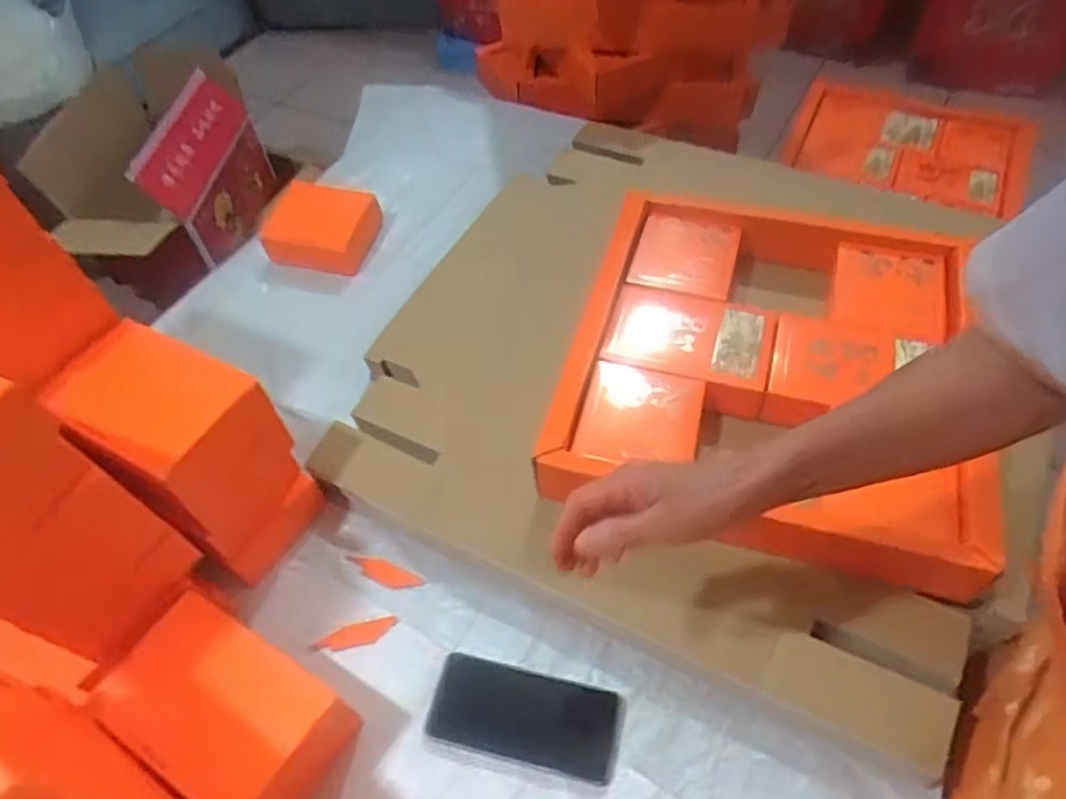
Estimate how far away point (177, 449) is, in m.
0.63
